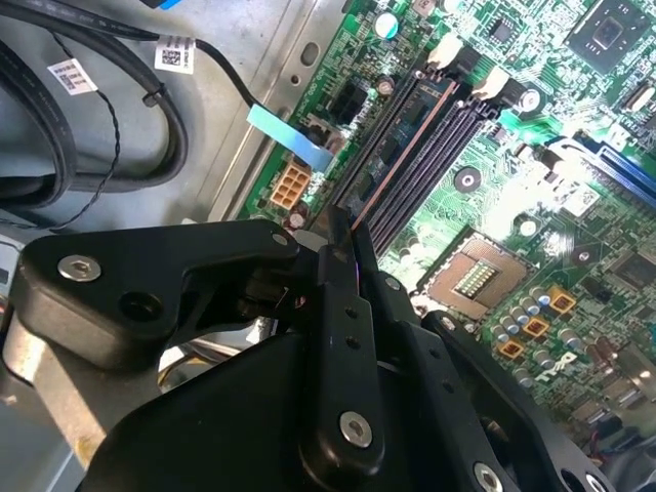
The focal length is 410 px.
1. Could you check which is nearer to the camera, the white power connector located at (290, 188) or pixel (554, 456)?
pixel (554, 456)
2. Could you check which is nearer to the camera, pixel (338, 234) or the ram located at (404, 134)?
pixel (338, 234)
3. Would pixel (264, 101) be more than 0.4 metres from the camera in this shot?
no
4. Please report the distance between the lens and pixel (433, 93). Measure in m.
0.156
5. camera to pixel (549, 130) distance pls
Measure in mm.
170
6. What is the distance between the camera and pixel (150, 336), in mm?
65
